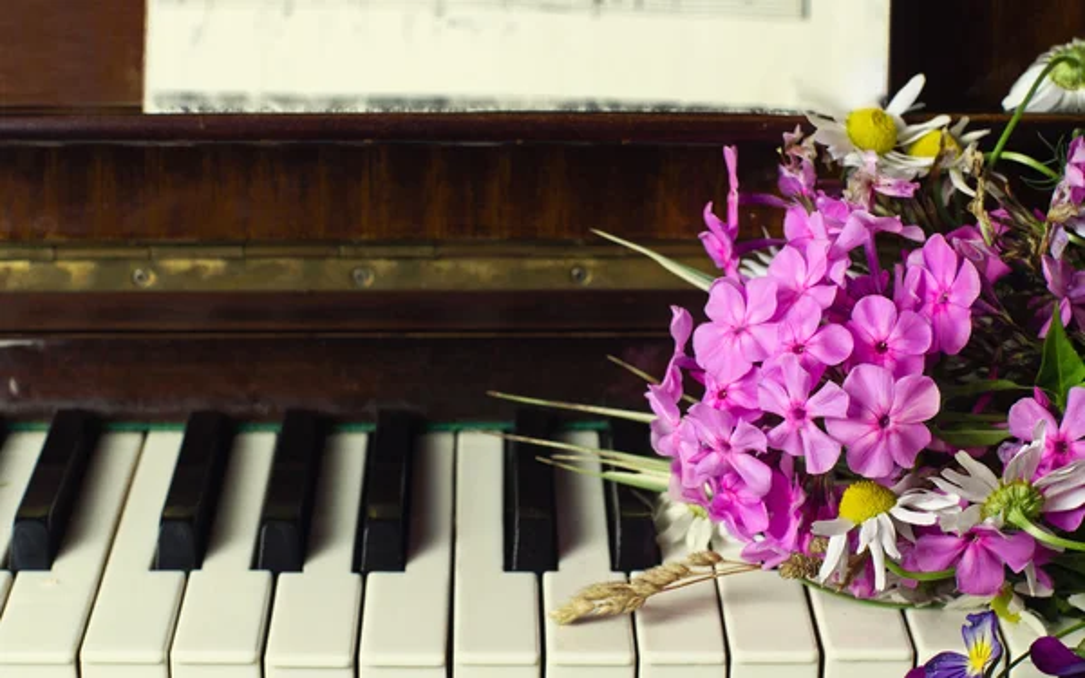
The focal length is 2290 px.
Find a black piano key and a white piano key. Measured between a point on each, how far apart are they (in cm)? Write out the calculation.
Black piano key: at (387, 494), depth ≈ 63.0 cm
White piano key: at (935, 631), depth ≈ 60.2 cm
Difference in the image plane ≈ 15.0 cm
Depth difference = 63.0 − 60.2 = 2.8 cm
Straight-line distance = √(difference in the image plane² + depth difference²) = √(15.0² + 2.8²) = 15.3 cm
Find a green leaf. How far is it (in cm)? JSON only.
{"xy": [666, 263], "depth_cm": 58.5}
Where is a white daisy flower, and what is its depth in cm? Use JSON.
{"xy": [874, 525], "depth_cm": 54.1}
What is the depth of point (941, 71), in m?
0.64
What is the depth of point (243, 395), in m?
0.67
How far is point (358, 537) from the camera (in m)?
0.63
